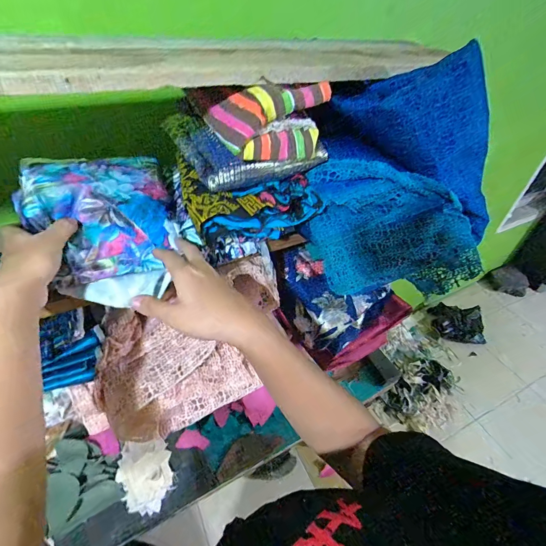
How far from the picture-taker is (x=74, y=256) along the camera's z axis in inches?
13.50

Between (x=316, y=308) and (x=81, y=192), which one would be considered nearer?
(x=81, y=192)

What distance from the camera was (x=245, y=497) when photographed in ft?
3.890

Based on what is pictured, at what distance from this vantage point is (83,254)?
1.140ft

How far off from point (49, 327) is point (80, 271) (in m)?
0.120

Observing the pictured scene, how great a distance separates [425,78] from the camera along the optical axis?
1.204 ft

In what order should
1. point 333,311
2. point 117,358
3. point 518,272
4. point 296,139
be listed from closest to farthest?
point 296,139, point 117,358, point 333,311, point 518,272

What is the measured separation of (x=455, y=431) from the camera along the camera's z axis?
1.387 metres

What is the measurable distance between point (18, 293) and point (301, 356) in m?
0.266

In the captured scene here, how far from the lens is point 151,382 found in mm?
439

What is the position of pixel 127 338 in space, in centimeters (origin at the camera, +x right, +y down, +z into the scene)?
(-21.0, 9.4, 47.0)

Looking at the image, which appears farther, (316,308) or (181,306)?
(316,308)

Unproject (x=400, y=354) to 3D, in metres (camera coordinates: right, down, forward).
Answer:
(0.612, 0.394, 1.568)

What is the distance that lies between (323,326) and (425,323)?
1442 mm

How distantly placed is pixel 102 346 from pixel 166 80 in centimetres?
35.1

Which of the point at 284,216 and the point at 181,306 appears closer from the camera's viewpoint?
the point at 181,306

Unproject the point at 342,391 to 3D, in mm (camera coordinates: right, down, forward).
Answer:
(76, 129, 355)

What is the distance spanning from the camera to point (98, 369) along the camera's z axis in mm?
453

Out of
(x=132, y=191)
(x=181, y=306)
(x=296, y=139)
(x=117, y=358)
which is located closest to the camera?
(x=181, y=306)

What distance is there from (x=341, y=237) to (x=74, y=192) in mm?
336

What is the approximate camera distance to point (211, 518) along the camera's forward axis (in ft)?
3.716

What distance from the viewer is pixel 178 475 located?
0.660m

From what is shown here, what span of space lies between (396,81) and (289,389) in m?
0.376
